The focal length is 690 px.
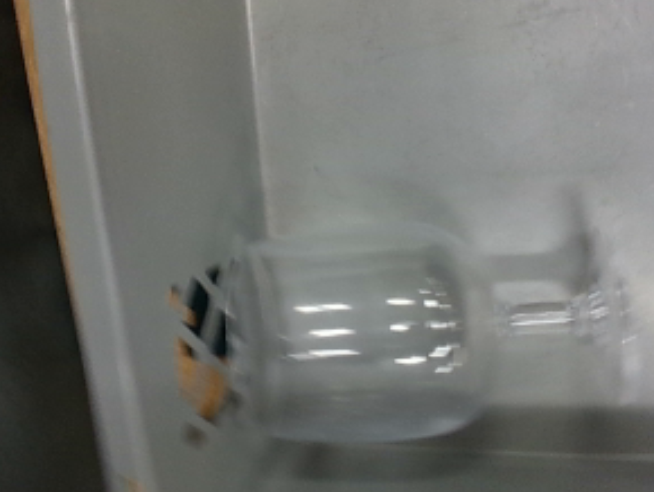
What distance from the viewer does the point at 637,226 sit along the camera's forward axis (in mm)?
279

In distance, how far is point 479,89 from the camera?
0.288m

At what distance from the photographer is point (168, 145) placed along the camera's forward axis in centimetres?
25.2

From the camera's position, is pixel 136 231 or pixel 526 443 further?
pixel 526 443

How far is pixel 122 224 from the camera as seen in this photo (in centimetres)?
22.7

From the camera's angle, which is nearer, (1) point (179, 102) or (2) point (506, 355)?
(1) point (179, 102)

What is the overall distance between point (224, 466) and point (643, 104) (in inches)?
8.63

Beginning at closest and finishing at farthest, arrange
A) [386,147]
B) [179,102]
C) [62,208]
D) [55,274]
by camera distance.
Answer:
[62,208] → [179,102] → [386,147] → [55,274]

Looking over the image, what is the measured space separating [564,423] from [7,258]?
299 mm

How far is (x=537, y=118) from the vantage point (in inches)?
11.14

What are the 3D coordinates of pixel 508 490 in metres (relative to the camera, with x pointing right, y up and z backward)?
(0.075, -0.102, -0.286)

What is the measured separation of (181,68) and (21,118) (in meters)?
0.157

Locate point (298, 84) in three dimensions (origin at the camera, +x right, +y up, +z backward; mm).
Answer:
(-13, 72, -310)

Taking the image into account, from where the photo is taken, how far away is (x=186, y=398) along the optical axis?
0.256 m

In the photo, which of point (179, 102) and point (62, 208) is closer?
point (62, 208)

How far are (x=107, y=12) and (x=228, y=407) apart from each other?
0.514ft

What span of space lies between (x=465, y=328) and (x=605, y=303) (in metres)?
0.076

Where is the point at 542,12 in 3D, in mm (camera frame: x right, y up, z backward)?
(86, 93, -276)

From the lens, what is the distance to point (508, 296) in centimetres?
30.0

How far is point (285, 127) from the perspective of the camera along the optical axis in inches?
12.42

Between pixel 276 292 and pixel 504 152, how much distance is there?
114mm

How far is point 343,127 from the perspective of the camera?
0.307 metres

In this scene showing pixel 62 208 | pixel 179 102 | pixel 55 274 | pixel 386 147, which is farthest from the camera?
pixel 55 274
